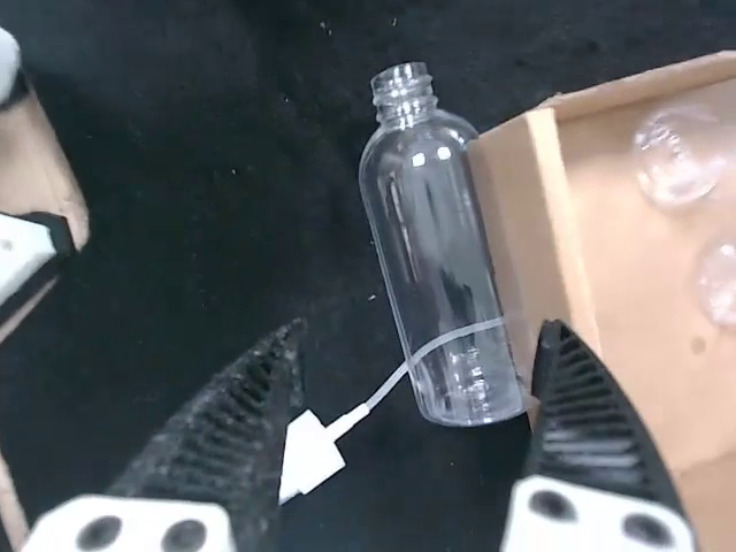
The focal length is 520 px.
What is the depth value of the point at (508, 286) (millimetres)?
182
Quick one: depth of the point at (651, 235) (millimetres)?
202
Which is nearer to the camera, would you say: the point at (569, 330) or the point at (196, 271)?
point at (569, 330)
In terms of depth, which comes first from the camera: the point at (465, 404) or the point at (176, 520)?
point at (176, 520)
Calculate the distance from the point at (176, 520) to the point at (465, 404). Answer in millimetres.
129
